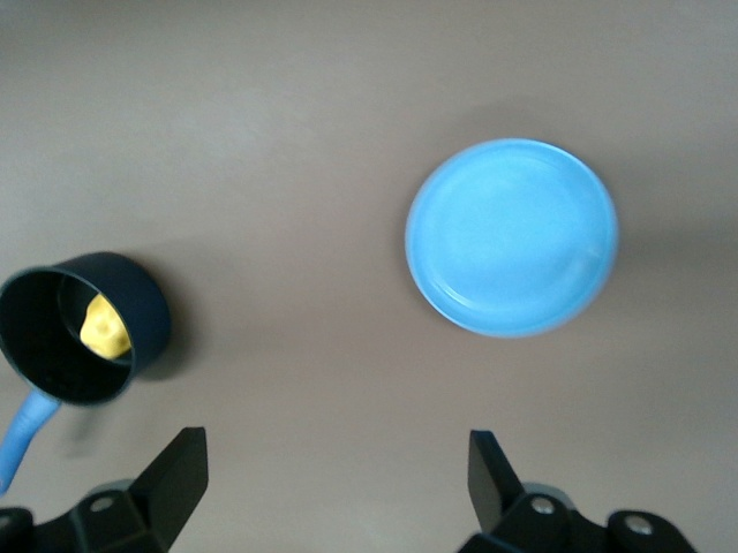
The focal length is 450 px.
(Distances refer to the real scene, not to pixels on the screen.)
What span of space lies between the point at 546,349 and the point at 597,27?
1.046ft

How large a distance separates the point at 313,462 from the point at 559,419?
1.026 feet

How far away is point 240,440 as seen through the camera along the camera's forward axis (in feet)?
1.942

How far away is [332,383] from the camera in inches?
21.47

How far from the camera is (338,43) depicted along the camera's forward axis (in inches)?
17.10

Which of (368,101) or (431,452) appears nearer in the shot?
(368,101)

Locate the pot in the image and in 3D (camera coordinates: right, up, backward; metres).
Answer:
(143, 301), at (-0.263, -0.026, -0.510)

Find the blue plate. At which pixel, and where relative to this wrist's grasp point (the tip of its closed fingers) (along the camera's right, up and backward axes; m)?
(512, 239), offset (0.154, 0.100, -0.291)

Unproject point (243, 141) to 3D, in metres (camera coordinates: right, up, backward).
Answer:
(-0.137, 0.147, -0.477)

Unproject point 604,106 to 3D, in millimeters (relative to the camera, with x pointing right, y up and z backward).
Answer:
(218, 161, -414)

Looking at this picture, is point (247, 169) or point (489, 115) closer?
point (489, 115)

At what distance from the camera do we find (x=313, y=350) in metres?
0.537

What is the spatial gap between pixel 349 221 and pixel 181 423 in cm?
36.6

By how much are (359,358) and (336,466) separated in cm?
16.0

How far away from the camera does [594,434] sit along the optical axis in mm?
510

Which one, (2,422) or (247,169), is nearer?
(247,169)

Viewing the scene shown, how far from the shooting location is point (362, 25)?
427 millimetres

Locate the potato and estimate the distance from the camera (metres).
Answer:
(104, 327), 0.509 metres

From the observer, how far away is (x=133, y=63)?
0.471 meters

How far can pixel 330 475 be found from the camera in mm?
585
